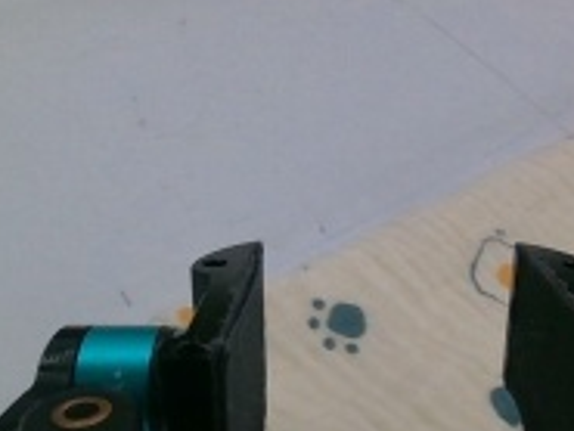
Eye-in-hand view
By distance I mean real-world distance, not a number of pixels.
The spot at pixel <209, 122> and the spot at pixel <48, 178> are 0.06 m apart.
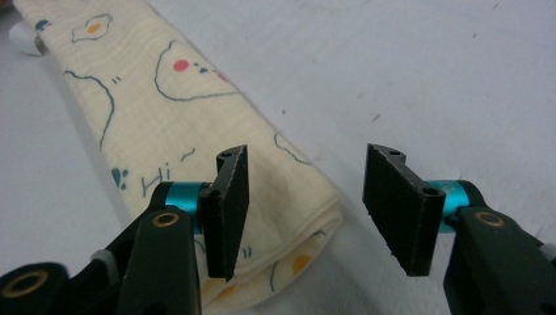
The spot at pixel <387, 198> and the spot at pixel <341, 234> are 0.04 m apart.
